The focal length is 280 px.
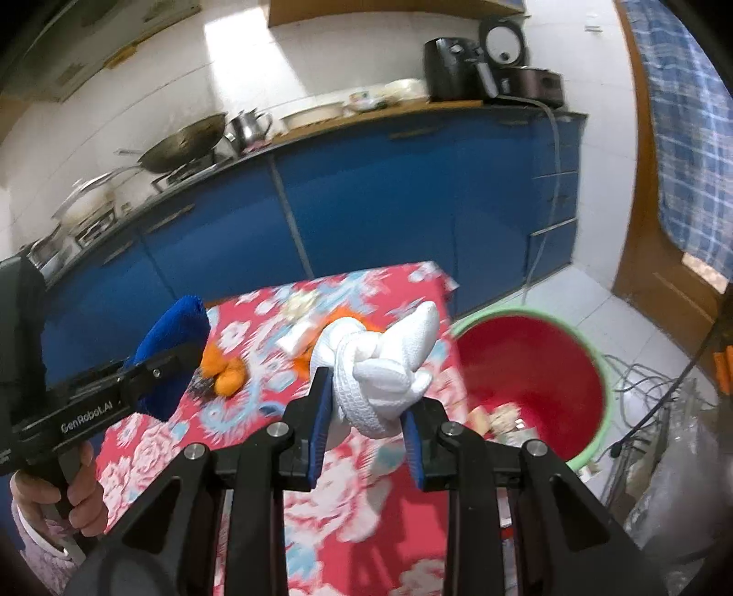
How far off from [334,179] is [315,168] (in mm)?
57

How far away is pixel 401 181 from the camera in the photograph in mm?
701

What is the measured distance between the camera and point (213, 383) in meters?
0.324

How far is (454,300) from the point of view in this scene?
1.015 meters

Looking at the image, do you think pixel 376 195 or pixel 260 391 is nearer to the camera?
pixel 260 391

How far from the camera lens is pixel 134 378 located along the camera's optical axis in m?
0.112

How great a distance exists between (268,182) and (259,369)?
0.451 m

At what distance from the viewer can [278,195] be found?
62.0 cm

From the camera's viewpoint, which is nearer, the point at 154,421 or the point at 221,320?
the point at 154,421

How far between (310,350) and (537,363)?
1.153 ft

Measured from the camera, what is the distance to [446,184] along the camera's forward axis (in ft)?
2.440

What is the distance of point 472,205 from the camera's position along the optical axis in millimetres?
811

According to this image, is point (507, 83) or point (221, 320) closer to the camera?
point (221, 320)

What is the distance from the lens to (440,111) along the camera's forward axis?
61.1cm

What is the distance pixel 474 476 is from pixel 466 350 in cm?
35.4

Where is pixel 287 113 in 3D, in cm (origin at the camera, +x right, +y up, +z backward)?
(-30.5, 75.7, -89.9)

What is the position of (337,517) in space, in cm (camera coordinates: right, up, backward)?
(-2.4, -18.6, -19.4)
